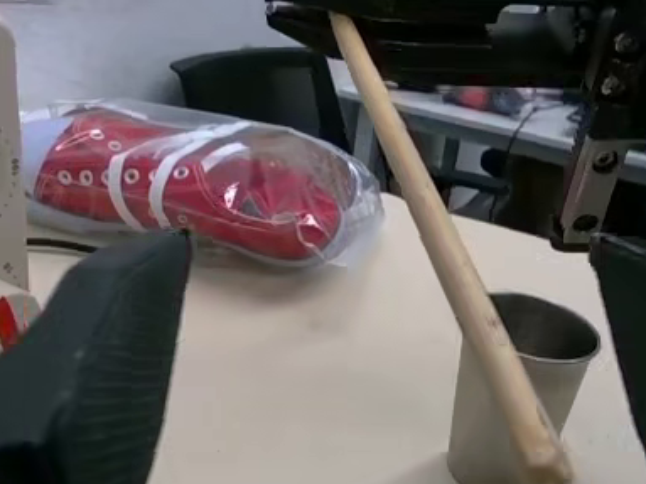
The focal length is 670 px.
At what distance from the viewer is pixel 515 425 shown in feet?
0.26

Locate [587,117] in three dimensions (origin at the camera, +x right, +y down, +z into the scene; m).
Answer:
(0.064, -0.030, 0.158)

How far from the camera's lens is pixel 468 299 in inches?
3.58

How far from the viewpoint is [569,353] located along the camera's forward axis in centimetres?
31.3

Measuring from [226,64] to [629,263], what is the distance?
85.4 cm

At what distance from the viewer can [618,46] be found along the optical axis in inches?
5.50

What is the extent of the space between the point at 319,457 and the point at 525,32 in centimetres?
23.8

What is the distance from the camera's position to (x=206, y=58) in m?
0.87

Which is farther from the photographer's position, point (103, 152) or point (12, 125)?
point (103, 152)

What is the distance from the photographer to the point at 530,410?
78 millimetres

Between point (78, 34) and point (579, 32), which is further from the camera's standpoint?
point (78, 34)

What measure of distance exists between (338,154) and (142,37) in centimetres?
37.2

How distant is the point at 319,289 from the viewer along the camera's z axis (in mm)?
499

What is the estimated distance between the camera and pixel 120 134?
1.667ft

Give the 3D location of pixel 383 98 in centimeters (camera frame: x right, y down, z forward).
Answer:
(1.1, -2.6, 12.0)

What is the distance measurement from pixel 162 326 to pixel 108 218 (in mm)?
438

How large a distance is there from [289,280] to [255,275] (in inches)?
1.01

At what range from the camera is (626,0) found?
136mm

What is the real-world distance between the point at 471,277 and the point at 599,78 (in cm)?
8.0

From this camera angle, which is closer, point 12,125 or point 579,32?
point 579,32

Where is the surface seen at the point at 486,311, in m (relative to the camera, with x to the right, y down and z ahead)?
(0.022, 0.009, 0.089)

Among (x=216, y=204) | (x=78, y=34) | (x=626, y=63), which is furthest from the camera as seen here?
(x=78, y=34)

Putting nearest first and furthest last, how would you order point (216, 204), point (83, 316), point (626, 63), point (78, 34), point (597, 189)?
point (83, 316)
point (626, 63)
point (597, 189)
point (216, 204)
point (78, 34)
